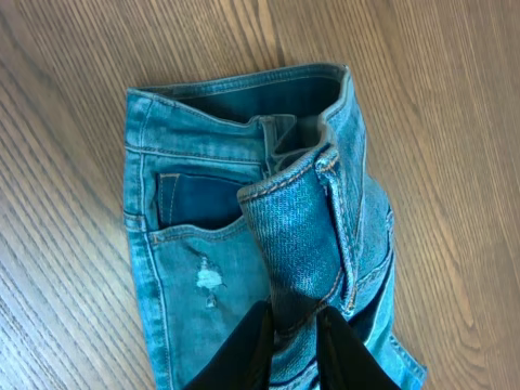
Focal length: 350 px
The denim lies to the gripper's left.
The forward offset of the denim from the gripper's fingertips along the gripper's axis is 15.1 cm.
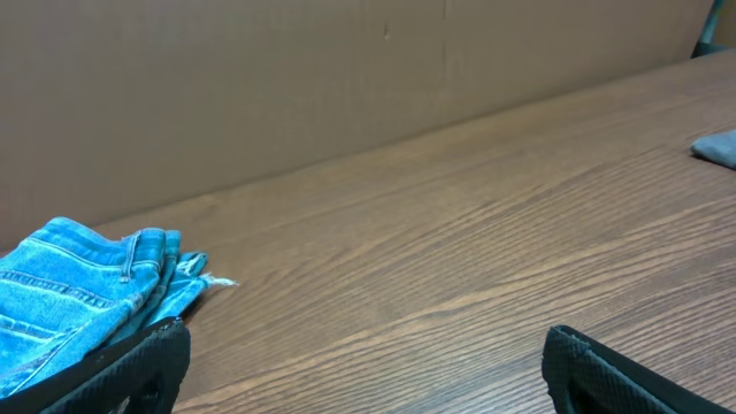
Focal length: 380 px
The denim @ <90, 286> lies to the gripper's left.
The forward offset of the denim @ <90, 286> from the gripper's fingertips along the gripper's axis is 20.4 cm.
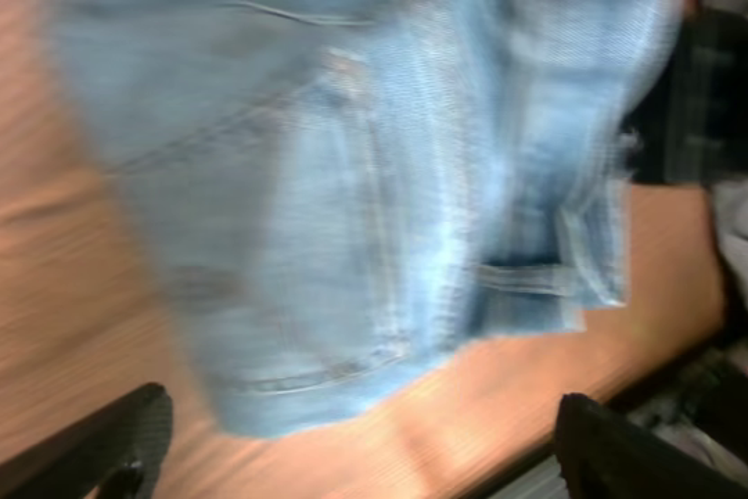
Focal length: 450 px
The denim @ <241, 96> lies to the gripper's left.
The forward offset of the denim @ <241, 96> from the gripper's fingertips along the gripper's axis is 16.6 cm.
